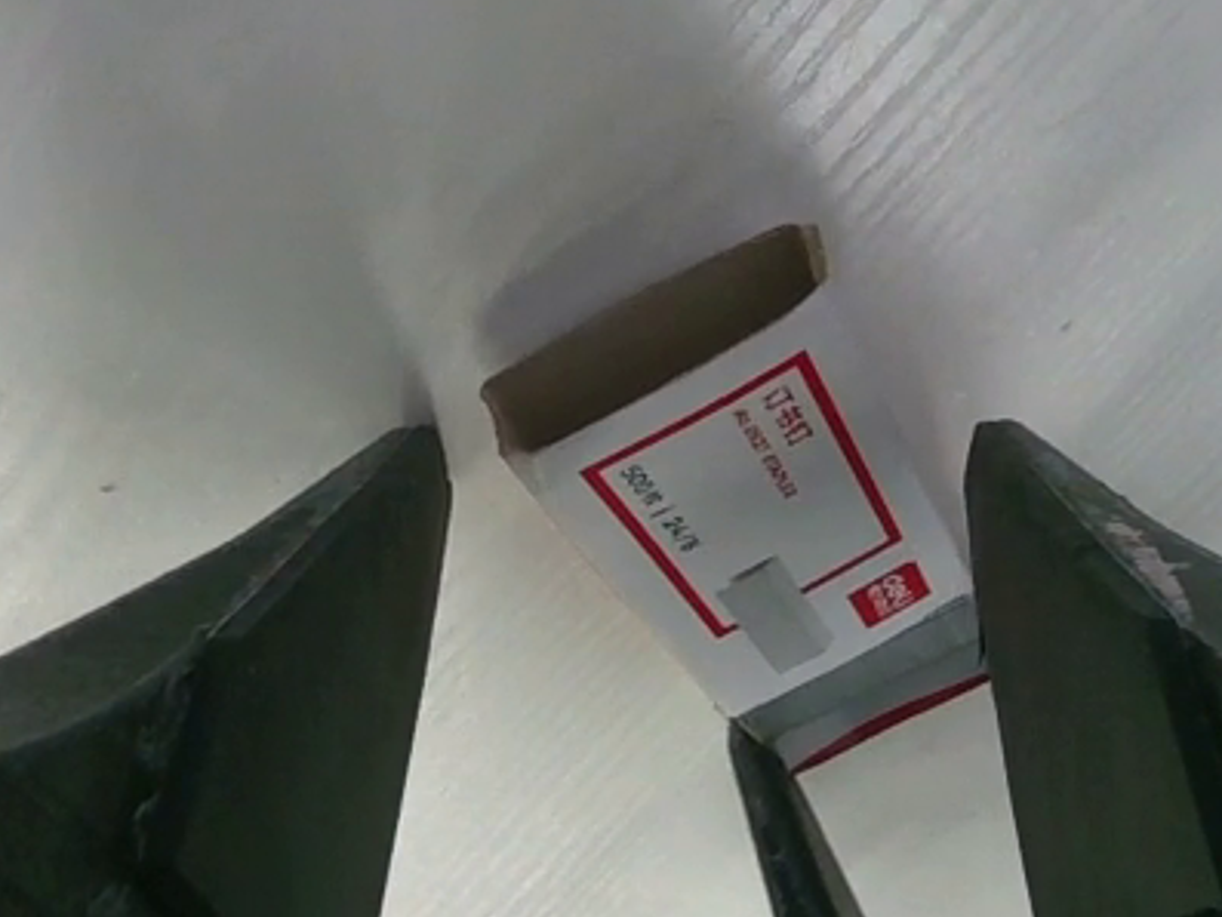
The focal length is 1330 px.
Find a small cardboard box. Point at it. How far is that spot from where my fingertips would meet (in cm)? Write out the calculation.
Where the fingertips would meet: at (702, 454), depth ≈ 14.9 cm
Small cardboard box: at (703, 450), depth ≈ 14.1 cm
Forward = object depth − fingertip depth = 14.1 − 14.9 = -0.8 cm
Right of the fingertips ≈ 0.0 cm
Down from the fingertips ≈ -0.1 cm
Straight-line distance = √(forward² + right² + down²) = √((-0.8)² + 0.0² + (-0.1)²) = 0.8 cm
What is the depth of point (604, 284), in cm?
14.5
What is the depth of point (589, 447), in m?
0.140
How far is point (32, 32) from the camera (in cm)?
10.9
